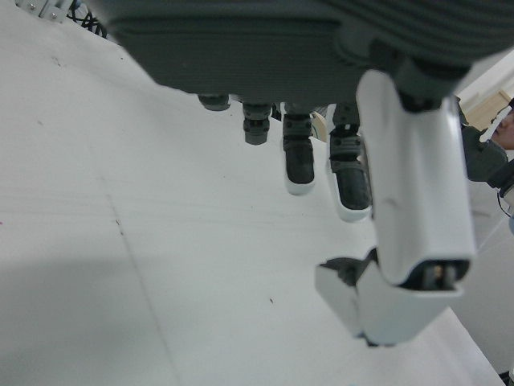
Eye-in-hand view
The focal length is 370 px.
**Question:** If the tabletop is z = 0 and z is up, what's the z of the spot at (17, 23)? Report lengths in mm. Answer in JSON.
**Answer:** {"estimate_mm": 0}

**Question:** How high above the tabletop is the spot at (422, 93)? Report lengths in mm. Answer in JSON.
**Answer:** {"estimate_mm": 303}

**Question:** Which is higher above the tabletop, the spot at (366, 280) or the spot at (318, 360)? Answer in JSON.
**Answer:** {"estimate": "spot at (366, 280)"}

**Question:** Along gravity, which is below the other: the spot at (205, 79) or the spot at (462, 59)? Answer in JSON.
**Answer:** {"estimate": "spot at (205, 79)"}

